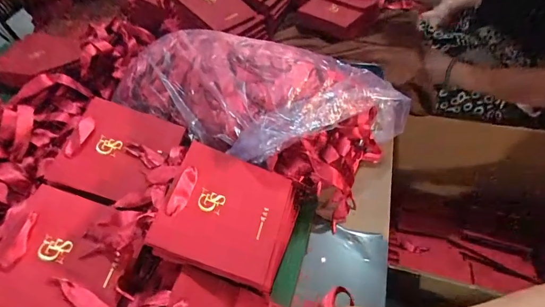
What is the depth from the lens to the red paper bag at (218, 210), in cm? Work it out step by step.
Edges: (168, 195), (288, 242)
Actual span parallel to the image plane ≈ 15.9 cm
Span in pixels = √((288 - 168)² + (242 - 195)²) = 129 px
Focal length ≈ 350 px
Depth = focal length × actual span / span in pixels = 350 × 15.9 / 129 = 43.1 cm
